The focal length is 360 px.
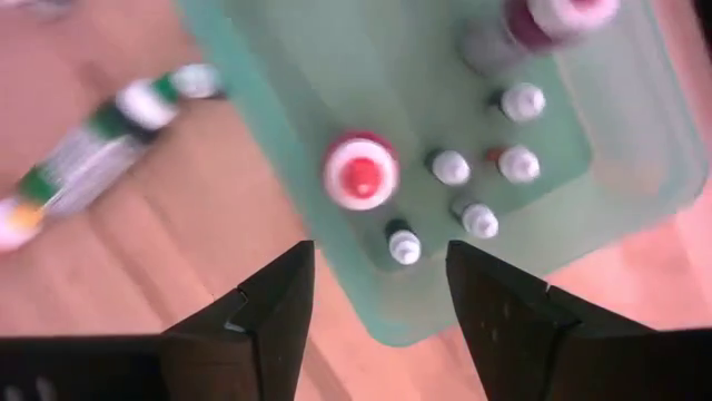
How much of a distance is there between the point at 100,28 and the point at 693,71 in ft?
1.202

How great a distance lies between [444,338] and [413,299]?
39 millimetres

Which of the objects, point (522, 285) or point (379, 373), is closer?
point (522, 285)

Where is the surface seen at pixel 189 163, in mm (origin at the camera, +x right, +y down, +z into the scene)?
(-109, -24, 236)

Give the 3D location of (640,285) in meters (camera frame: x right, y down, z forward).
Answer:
(0.202, 0.061, 0.254)

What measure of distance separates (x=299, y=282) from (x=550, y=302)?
2.05 inches

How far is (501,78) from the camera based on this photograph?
0.224 meters

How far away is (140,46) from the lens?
0.723 feet

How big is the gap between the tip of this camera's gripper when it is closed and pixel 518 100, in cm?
13.4

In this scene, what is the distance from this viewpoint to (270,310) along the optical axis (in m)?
0.066

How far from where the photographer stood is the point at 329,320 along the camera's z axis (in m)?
0.259

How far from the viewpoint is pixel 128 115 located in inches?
7.81

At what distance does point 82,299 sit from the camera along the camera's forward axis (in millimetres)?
255

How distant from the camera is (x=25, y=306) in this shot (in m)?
0.256

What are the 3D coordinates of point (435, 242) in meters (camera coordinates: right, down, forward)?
(0.054, 0.029, 0.247)

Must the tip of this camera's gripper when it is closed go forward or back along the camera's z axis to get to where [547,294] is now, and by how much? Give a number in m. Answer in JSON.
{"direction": "back", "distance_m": 0.036}

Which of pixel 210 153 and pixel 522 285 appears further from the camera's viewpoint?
pixel 210 153

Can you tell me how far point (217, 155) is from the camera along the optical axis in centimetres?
23.5

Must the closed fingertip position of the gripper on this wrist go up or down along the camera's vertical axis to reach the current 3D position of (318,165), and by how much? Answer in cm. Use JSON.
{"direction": "up", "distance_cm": 4.1}

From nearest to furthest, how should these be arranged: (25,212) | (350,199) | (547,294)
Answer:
(547,294) < (350,199) < (25,212)

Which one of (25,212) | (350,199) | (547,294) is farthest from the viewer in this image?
(25,212)

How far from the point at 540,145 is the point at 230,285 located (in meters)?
0.229

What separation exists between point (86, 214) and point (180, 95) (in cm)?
11.2

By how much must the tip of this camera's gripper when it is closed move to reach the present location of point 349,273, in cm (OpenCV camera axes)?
(-1.5, 3.2, 14.3)

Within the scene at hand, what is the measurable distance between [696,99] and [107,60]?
1.216ft

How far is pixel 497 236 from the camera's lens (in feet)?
0.809

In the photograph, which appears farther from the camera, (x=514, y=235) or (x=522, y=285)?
(x=514, y=235)
